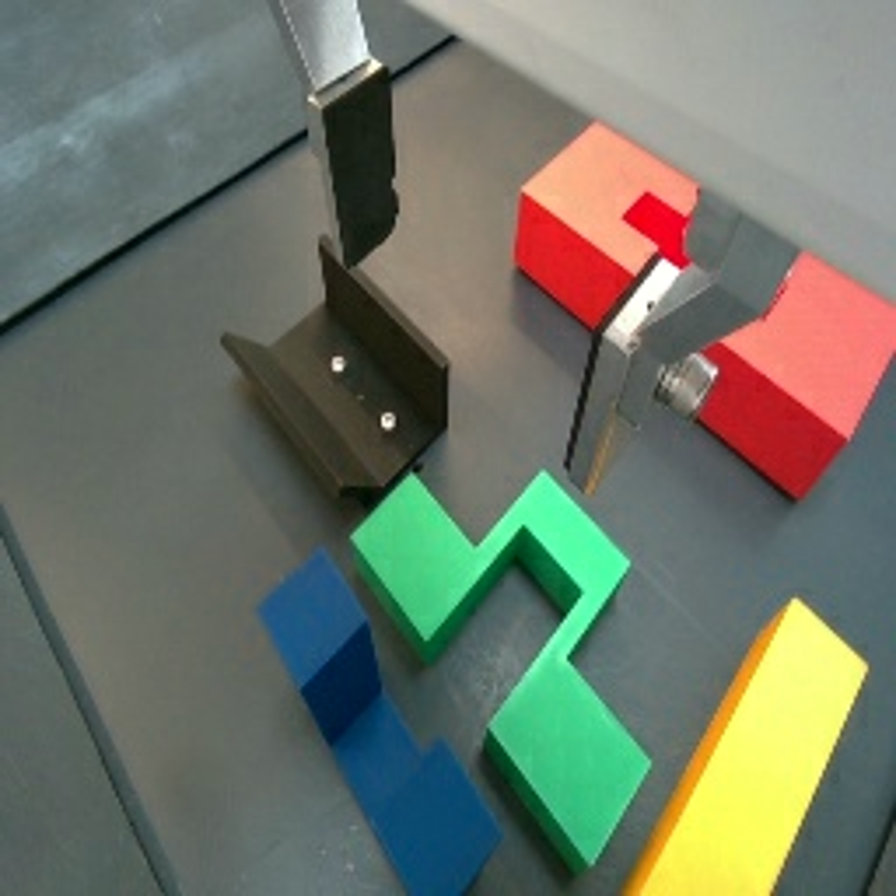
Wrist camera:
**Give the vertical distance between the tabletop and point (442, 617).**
Approximately 3.0 cm

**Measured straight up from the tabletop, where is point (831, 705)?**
Approximately 3.7 cm

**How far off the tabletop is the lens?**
Approximately 28.9 cm

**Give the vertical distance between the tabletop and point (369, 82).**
Approximately 22.2 cm

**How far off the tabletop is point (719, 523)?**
Approximately 0.0 cm

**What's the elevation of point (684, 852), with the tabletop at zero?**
Approximately 3.7 cm

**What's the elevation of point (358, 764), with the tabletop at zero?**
Approximately 3.6 cm

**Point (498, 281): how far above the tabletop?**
Approximately 0.0 cm

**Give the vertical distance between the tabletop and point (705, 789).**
Approximately 3.7 cm

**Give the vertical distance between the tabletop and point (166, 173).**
Approximately 2.1 cm

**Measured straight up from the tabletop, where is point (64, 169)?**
Approximately 4.2 cm

